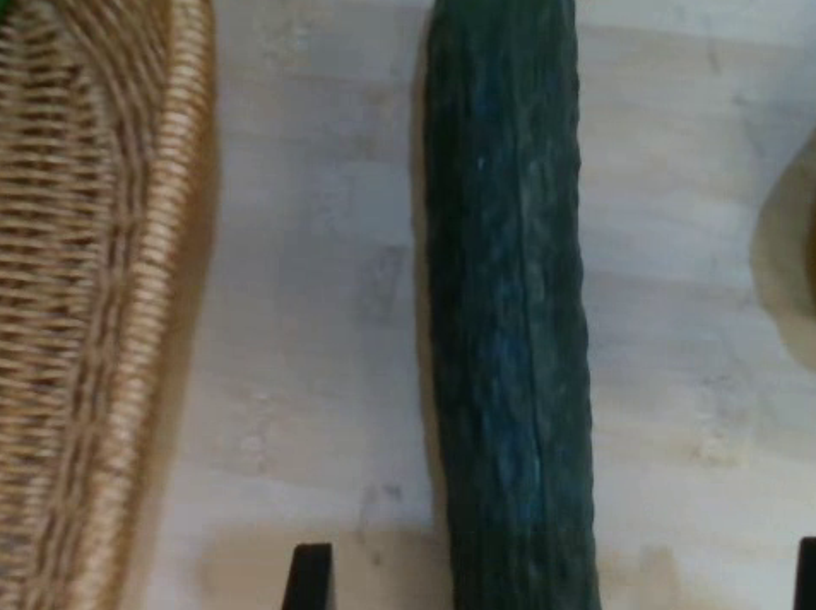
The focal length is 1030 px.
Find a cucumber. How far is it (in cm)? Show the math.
Position in the image: (500, 108)
Edge pixels: (434, 367), (586, 358)
Size in pixels = sqrt((586 - 434)^2 + (367 - 358)^2) = 152 px
Real size ≈ 3.8 cm
Distance = focal length * real size / size in pixels = 1030 * 3.8 / 152 = 25.8 cm
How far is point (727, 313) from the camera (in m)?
0.281
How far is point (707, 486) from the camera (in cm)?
27.4
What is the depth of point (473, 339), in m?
0.253
